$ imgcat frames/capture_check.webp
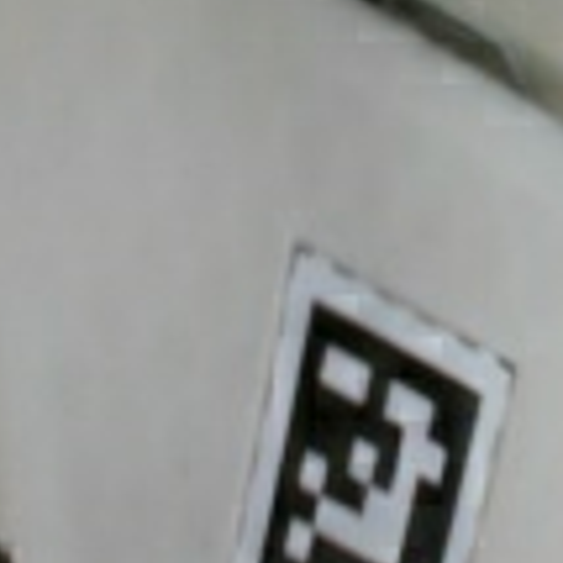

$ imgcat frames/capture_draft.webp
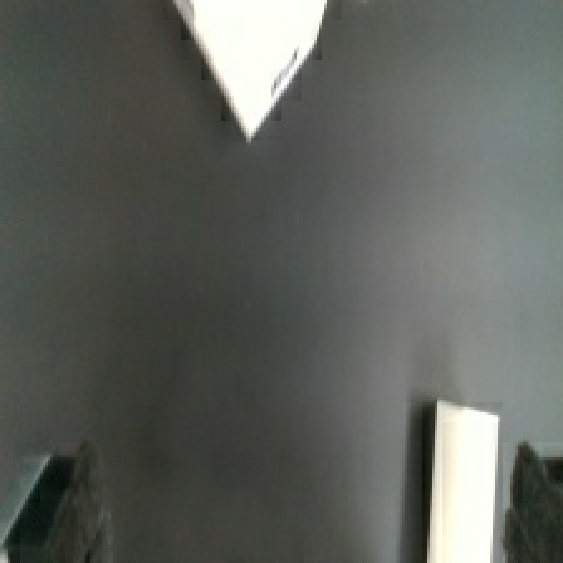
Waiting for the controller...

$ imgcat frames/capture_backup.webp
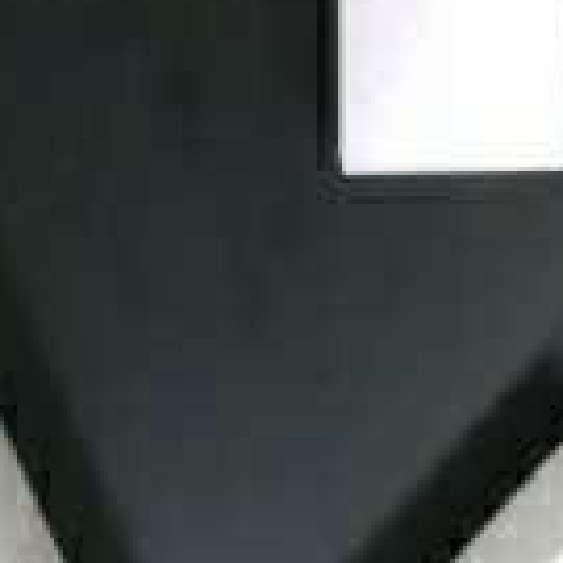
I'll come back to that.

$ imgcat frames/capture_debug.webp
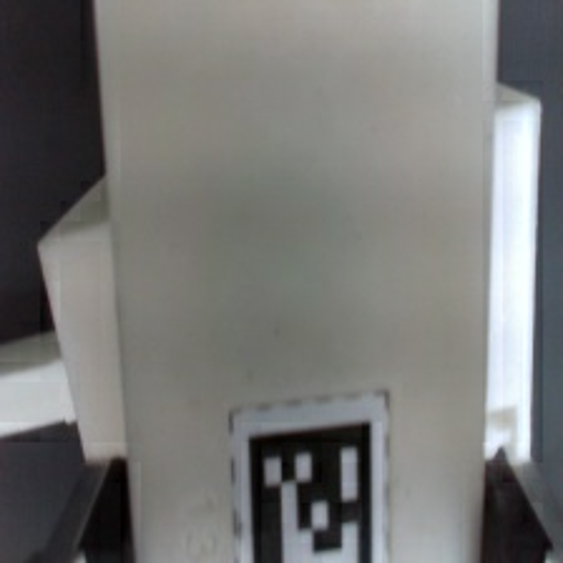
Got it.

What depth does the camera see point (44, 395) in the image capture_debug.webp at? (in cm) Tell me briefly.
Estimated at 22.5 cm.
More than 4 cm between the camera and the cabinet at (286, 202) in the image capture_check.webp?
Yes.
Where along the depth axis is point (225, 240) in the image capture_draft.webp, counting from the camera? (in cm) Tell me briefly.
Estimated at 23.6 cm.
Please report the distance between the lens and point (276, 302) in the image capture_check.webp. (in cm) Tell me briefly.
It's 9.2 cm away.
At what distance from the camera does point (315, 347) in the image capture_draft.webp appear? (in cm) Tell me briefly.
Looks like 23.9 cm.
